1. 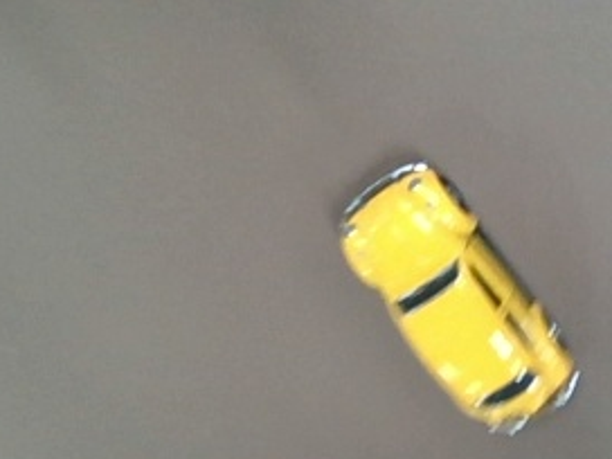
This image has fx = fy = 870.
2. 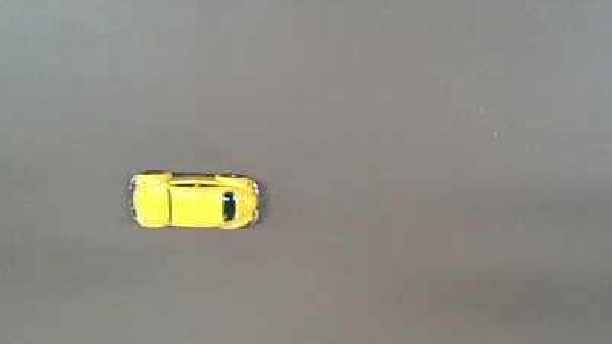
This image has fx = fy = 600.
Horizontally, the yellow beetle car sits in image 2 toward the left.
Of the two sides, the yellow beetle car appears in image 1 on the right.
